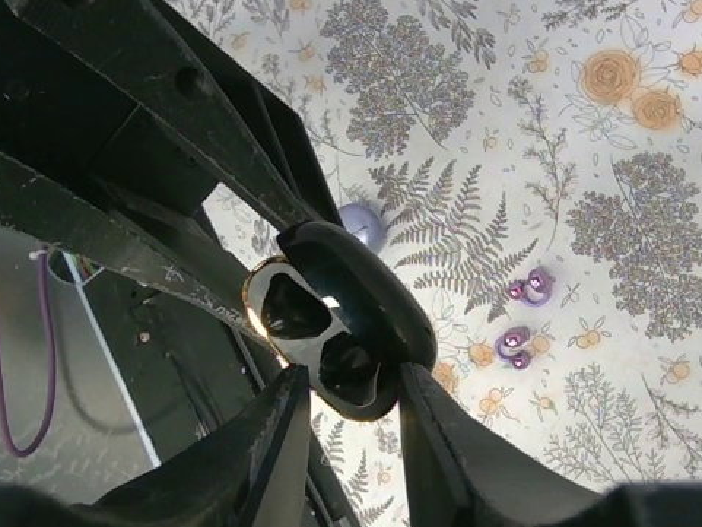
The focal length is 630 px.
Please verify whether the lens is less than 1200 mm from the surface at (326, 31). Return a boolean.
true
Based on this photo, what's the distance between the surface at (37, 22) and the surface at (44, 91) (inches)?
1.1 in
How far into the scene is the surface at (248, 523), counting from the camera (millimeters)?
69 mm
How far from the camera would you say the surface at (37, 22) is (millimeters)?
144 mm
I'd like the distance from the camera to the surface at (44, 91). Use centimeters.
16.8 cm
